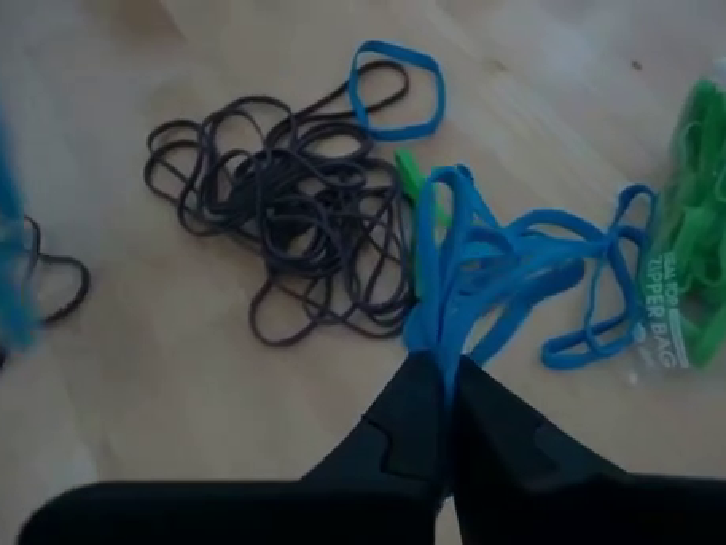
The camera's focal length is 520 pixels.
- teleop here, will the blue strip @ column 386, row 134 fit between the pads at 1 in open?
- No.
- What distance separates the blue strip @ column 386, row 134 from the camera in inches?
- About 10.1 in.
